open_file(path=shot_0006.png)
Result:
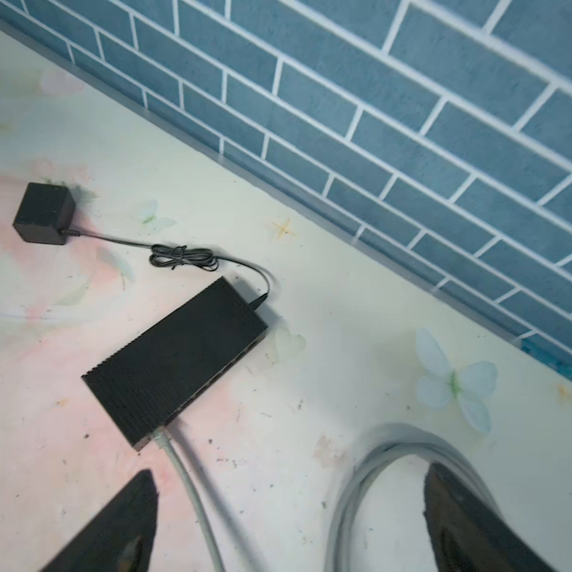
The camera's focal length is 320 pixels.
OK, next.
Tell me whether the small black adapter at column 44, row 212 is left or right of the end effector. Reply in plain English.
The answer is left.
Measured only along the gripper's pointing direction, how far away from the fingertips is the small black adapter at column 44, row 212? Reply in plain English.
Approx. 9.6 in.
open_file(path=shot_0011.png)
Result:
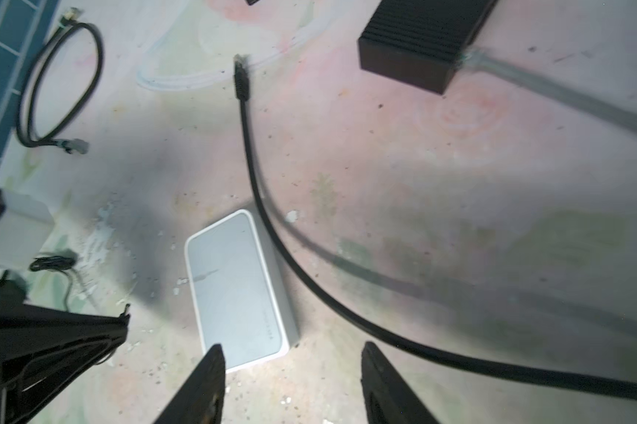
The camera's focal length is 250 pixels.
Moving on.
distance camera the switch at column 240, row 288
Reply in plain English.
Estimated at 7.3 in.
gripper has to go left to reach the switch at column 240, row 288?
Yep.
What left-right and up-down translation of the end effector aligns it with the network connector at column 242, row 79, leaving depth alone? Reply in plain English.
1.7 in to the left and 3.4 in up should do it.
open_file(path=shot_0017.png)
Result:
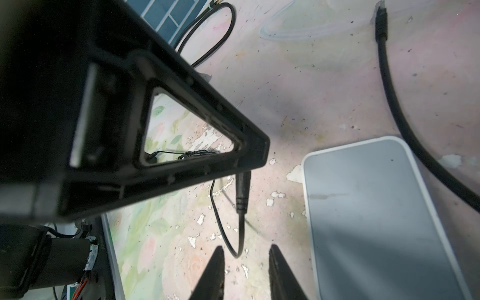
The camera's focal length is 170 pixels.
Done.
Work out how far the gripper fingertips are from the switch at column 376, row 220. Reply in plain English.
roughly 3.3 in
